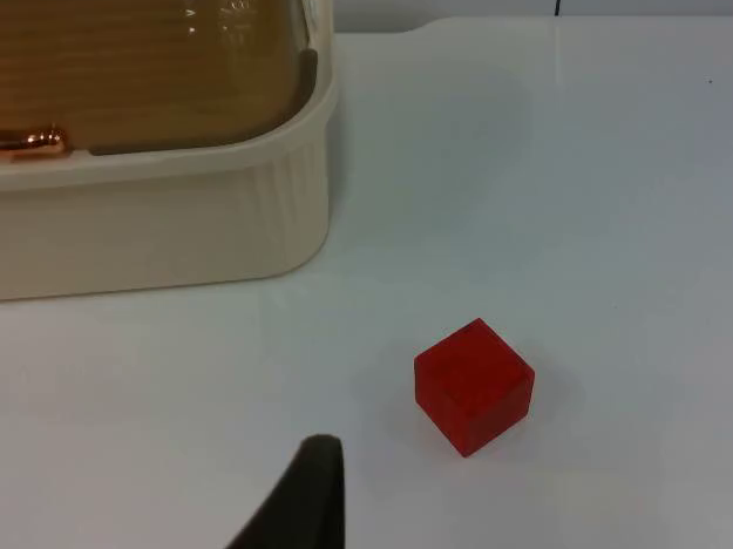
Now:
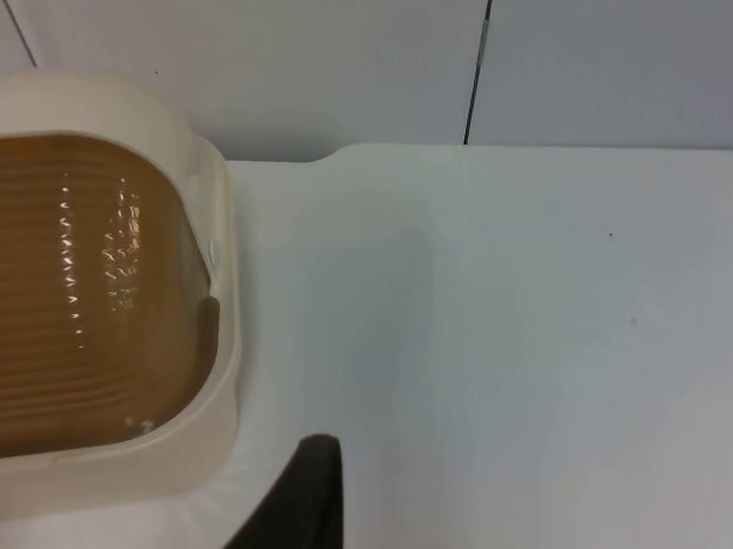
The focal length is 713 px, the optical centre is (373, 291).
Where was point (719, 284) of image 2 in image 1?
out of view
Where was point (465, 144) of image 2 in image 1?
[556, 15]
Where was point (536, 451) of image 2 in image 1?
[637, 252]
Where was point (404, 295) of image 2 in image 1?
[495, 131]
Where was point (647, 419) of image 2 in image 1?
out of view
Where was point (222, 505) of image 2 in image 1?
[311, 289]
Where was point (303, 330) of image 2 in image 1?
[393, 158]
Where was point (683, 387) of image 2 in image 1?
out of view
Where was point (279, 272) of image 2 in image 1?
[370, 115]
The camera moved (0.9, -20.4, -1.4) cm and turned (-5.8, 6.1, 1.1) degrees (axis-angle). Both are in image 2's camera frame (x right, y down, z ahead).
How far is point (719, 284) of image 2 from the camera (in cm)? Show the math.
Match in image 1: out of view, so can't triangulate
Depth by eye ≈ 63.0 cm
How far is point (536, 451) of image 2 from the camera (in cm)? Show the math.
Match in image 1: (637, 252)
Lens distortion: small
With the camera's turn undone = (637, 252) rotated by (5.8, -6.1, -1.1) degrees = (555, 177)
Shift in y = 177 - 451 = -274 px
Pixels from centre = 177 - 291 = -114 px
Depth = (focal length · move down - pixels from centre · move ahead) / shift = (713 · (-20.4) - (-114) · (-1.4)) / (-274) = (-14545.2 - 159.6) / (-274) = -14704.8 / (-274) = 53.7 cm
